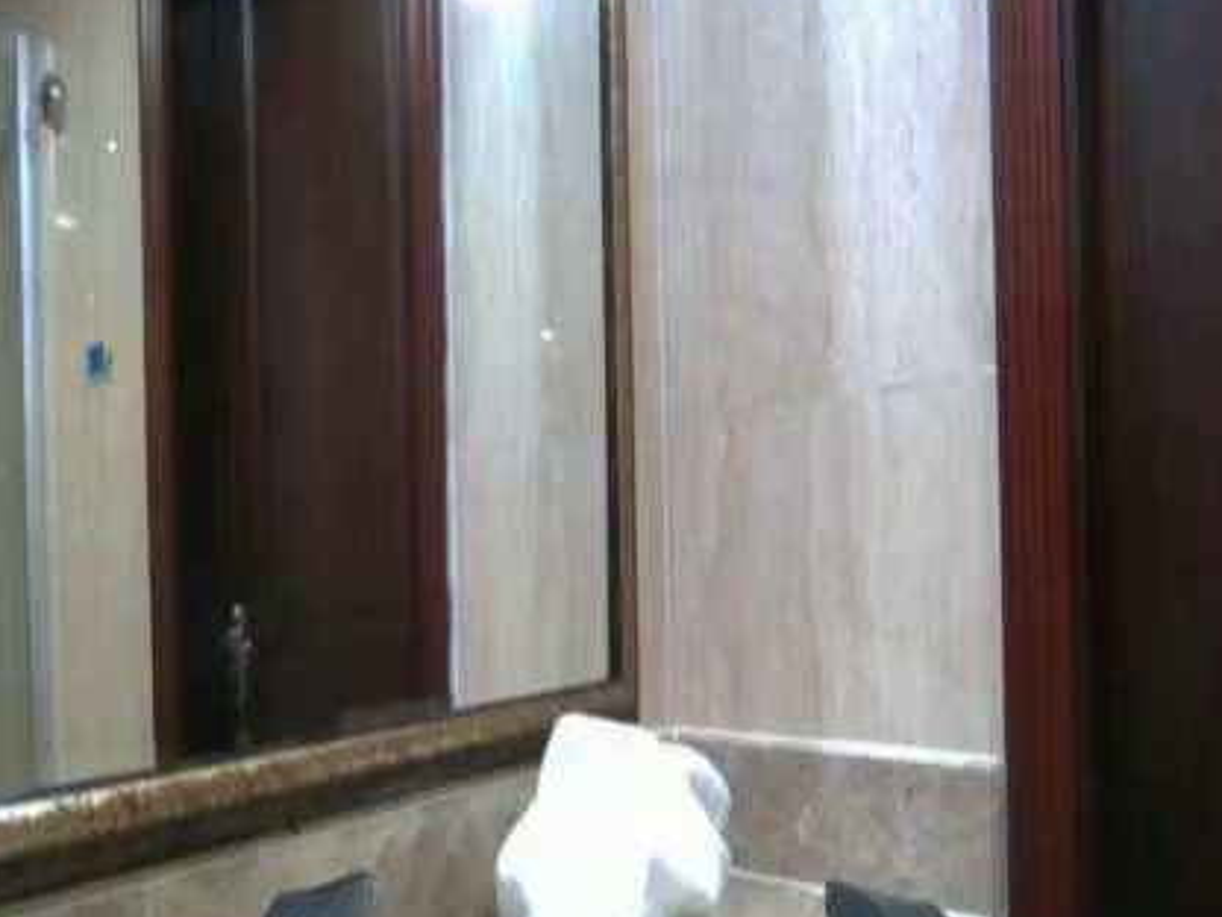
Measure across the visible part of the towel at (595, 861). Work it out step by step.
Real size ≈ 19.1 cm
Edge pixels: (499, 858), (728, 866)
Size in the image = sqrt((728 - 499)^2 + (866 - 858)^2) = 229 px
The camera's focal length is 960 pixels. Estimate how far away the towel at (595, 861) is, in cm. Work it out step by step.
Depth = focal length * real size / size in the image = 960 * 19.1 / 229 = 80.1 cm
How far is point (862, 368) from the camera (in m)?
1.02
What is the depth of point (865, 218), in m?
1.02
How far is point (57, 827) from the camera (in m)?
0.56
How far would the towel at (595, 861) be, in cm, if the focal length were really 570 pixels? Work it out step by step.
Depth = focal length * real size / size in the image = 570 * 19.1 / 229 = 47.5 cm
